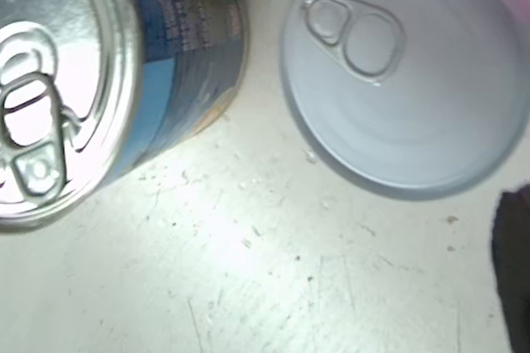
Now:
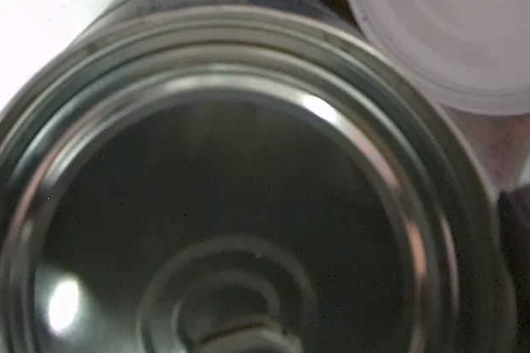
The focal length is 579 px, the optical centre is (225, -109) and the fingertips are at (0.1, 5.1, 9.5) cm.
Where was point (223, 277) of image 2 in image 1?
[14, 46]
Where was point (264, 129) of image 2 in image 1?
out of view
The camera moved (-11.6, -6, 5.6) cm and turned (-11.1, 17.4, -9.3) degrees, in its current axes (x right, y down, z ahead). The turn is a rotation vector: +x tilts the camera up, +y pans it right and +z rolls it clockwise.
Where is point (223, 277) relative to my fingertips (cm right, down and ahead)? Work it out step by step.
Same point in image 1: (14, 46)
Lens distortion: small
Corrected for the turn = (14, 46) rotated by (11.1, -17.4, 9.3) degrees = (-225, -110)
Shift in x = -225 - 223 = -448 px
Pixels from centre = -225 - 225 = -450 px
Depth = (focal length × move right - pixels from centre × move ahead) / shift = (579 × (-11.6) - (-450) × 5.6) / (-448) = (-6716.4 - (-2520)) / (-448) = -4196.4 / (-448) = 9.4 cm
Right of the camera ≈ 0.0 cm
Down from the camera ≈ 5.8 cm
Offset = (right, down, depth) - fingertips = (0.0, 5.8, 9.4) - (0.1, 5.1, 9.5) = (-0.1, 0.7, -0.1) cm
Would the fingertips close on that exact spot? yes
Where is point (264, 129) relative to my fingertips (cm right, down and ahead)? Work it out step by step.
Same point in image 1: out of view, so can't triangulate
Depth by eye ≈ 9.1 cm
Right of the camera ≈ 0.6 cm
Down from the camera ≈ 3.5 cm
Offset = (right, down, depth) - fingertips = (0.6, 3.5, 9.1) - (0.1, 5.1, 9.5) = (0.5, -1.6, -0.4) cm
Would the fingertips close on that exact spot? maybe
